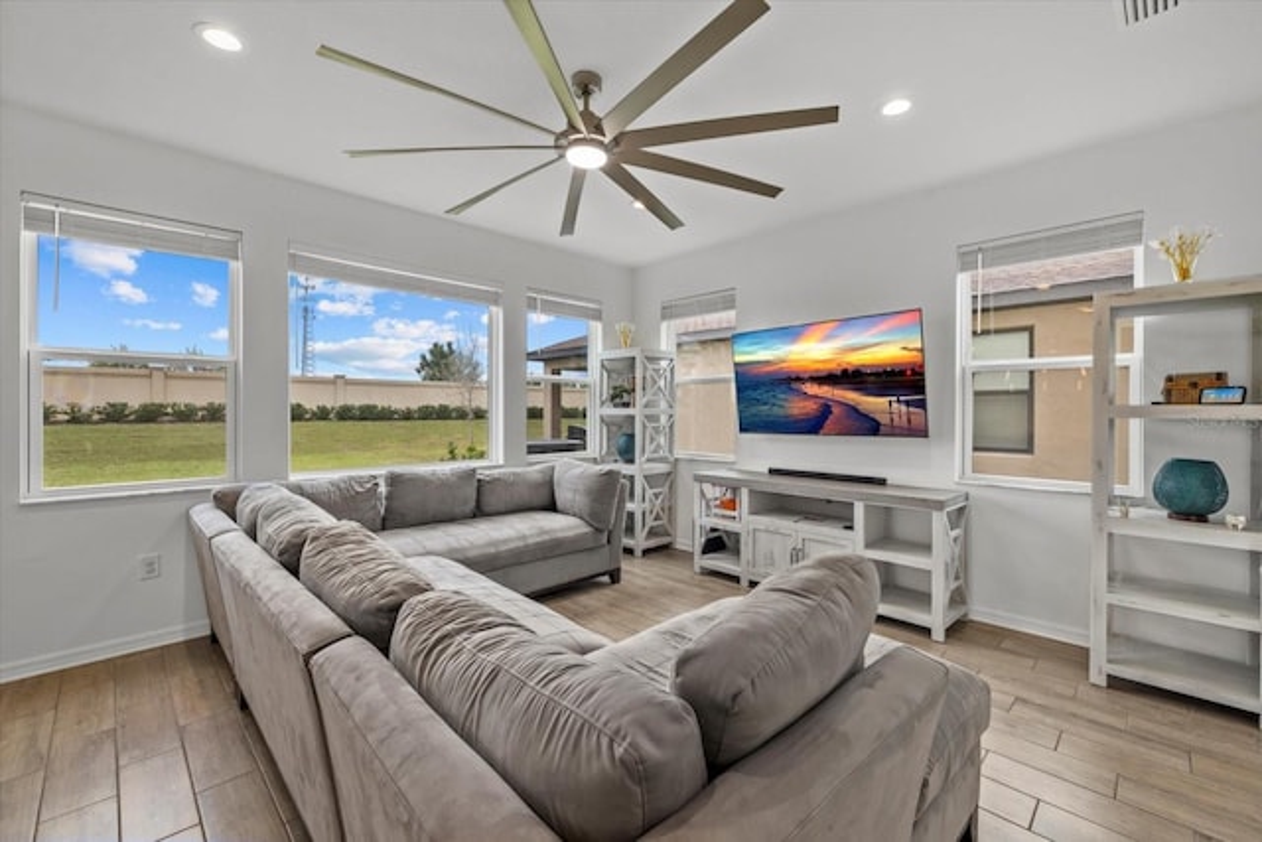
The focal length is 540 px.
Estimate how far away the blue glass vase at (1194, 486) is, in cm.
241.2
